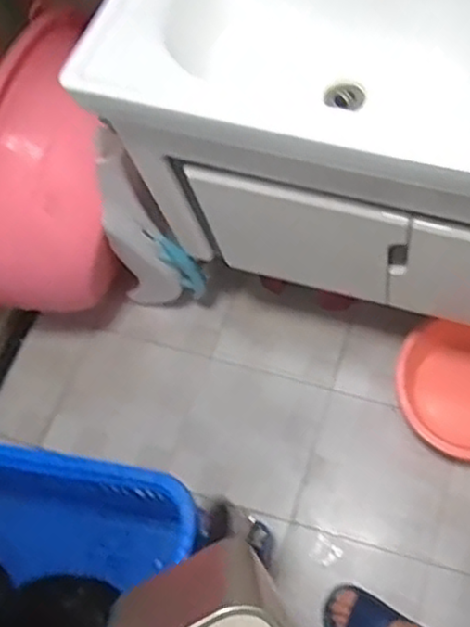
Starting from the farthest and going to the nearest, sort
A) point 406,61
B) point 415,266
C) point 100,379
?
point 100,379 > point 415,266 > point 406,61

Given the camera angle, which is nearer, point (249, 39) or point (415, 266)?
point (249, 39)

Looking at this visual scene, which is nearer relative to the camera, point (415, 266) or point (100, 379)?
point (415, 266)

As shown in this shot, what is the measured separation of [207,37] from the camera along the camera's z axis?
3.340 ft

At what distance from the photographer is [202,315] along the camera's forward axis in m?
1.609

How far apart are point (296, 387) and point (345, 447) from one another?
17.1cm

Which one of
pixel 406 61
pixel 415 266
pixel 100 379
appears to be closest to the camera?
pixel 406 61

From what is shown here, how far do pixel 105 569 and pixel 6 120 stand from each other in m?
0.818

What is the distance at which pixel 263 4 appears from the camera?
0.992m

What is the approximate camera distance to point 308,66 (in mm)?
986

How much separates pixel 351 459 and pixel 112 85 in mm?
868

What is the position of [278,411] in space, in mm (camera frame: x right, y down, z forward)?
(102, 208, 1417)

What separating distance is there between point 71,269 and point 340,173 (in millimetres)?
638

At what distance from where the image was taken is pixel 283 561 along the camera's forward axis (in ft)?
4.379

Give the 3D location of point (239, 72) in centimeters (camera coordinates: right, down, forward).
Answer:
(1.3, -37.2, 101.4)

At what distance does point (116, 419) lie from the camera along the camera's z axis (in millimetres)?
1468

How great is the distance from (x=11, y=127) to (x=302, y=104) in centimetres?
53.0

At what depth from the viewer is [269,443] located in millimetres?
1416

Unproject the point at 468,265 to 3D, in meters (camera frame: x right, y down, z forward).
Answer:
(0.401, -0.082, 1.065)

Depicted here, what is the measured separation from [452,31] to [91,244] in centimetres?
74.4

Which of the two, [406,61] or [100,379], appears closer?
[406,61]

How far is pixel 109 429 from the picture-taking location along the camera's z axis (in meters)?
1.470

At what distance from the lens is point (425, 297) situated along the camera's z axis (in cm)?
114.1
